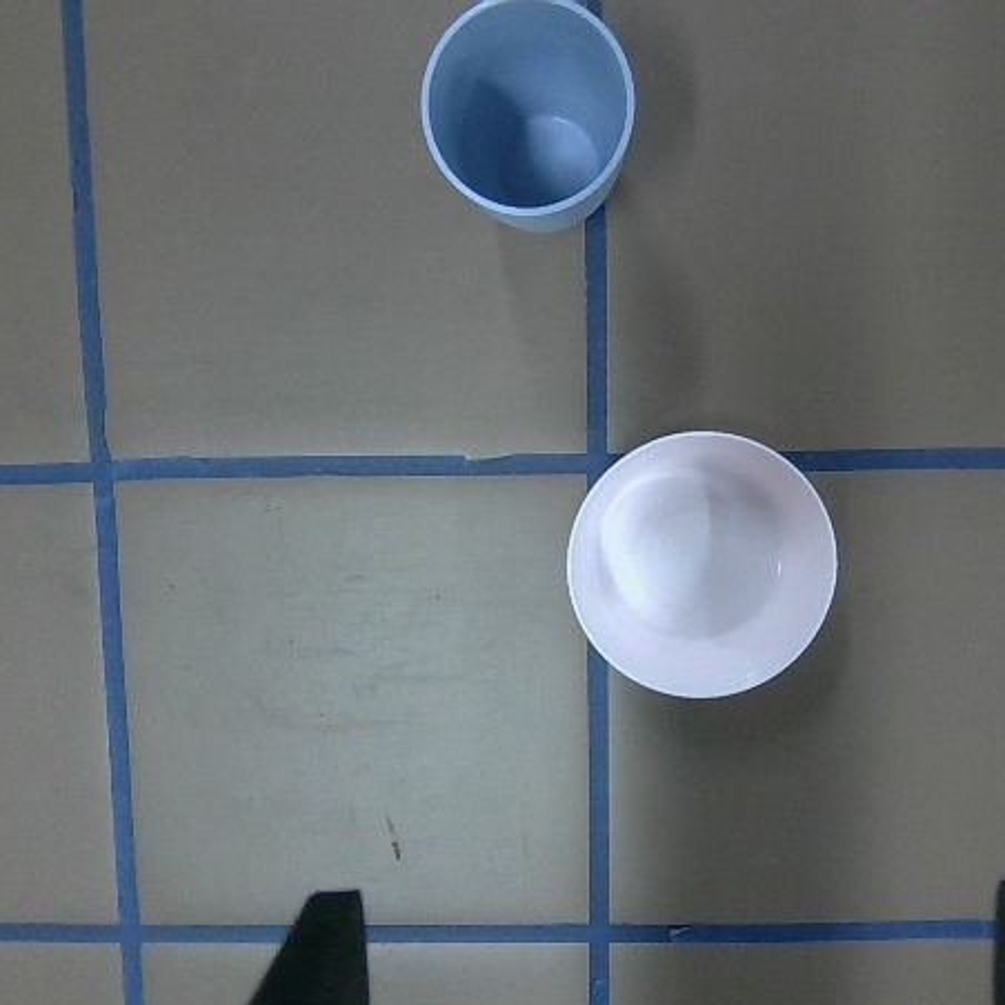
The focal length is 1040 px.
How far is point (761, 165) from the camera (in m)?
0.464
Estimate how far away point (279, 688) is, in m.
0.511
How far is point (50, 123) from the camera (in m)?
0.464
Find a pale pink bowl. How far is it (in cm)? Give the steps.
Pixel: (701, 563)
Opposite edges: (568, 565), (839, 565)
Size in pixels = 839 − 568 = 271 px
Real size ≈ 12.0 cm
Depth = focal length × real size / size in pixels = 1040 × 12.0 / 271 = 46.1 cm
